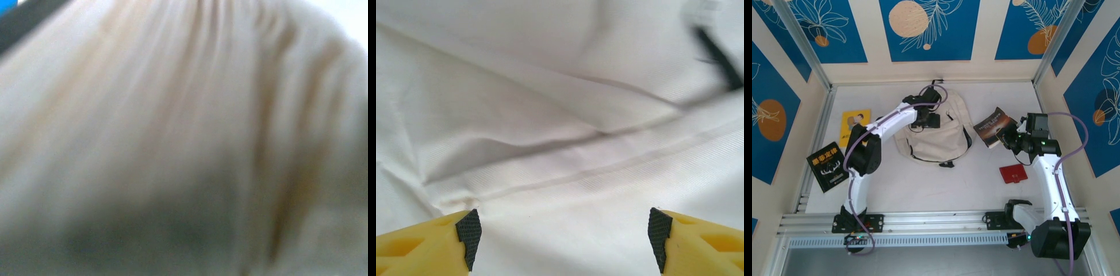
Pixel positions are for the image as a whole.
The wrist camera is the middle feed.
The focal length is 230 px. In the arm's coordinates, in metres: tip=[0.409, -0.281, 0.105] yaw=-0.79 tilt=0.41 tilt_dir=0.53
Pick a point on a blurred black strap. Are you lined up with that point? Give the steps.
Blurred black strap: pixel (718, 54)
Spot straight below the gripper: (554, 183)
Offset right in the picture ≈ 0.111 m
Offset up in the picture ≈ 0.085 m
Picture right, in the arm's axes = (cos(yaw), sin(yaw)) = (cos(-0.79), sin(-0.79)) = (0.704, -0.710)
Picture up, in the arm's axes = (-sin(yaw), cos(yaw)) = (0.710, 0.704)
Move = offset right × picture right + offset up × picture up = 0.111 × (0.704, -0.710) + 0.085 × (0.710, 0.704) = (0.138, -0.019) m
Target = tip + move = (0.409, -0.281) + (0.138, -0.019) = (0.547, -0.300) m
Length of the move = √(0.138² + (-0.019)²) = 0.139 m
Lined up (within 0.02 m)? 0.139 ≥ 0.02, so no
